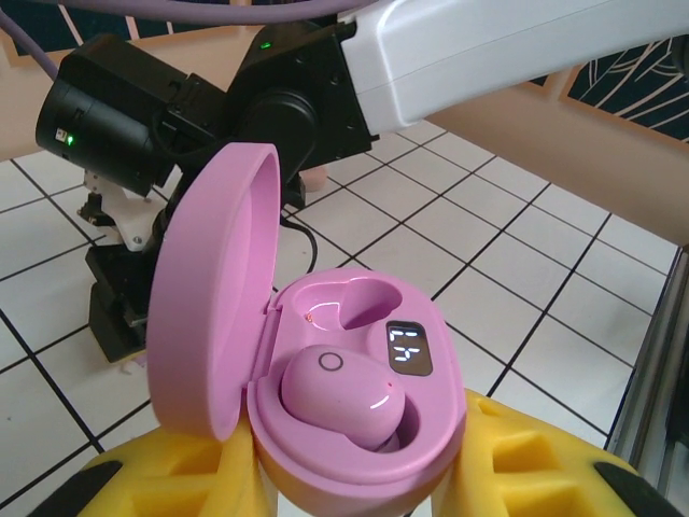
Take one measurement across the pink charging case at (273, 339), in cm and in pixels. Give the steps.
Physical span ≈ 5.6 cm
Opposite edges: (166, 236), (430, 492)
Span in the image = √((430 − 166)² + (492 − 236)²) = 368 px
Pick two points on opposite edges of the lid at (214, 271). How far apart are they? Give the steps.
Physical span ≈ 4.8 cm
Opposite edges: (185, 432), (238, 143)
Span in the image = √((238 − 185)² + (432 − 143)²) = 294 px
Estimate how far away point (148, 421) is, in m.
0.324
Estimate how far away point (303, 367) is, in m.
0.071
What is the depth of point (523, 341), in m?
0.438
